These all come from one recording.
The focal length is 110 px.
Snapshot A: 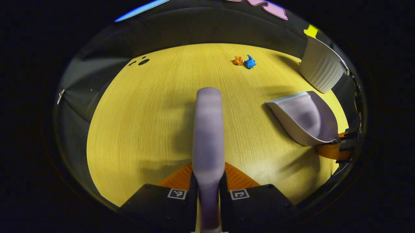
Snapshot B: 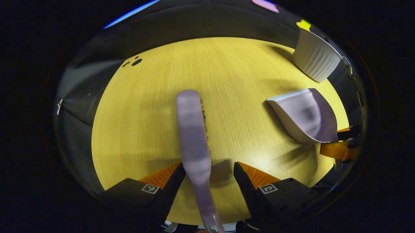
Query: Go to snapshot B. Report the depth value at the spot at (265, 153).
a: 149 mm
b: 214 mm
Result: a: 149 mm
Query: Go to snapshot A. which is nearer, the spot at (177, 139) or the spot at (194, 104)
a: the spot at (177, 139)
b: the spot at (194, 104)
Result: a: the spot at (177, 139)
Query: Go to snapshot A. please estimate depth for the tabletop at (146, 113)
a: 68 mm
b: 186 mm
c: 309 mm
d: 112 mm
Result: b: 186 mm
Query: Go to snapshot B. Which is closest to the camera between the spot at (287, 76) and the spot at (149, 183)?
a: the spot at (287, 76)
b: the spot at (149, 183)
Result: b: the spot at (149, 183)
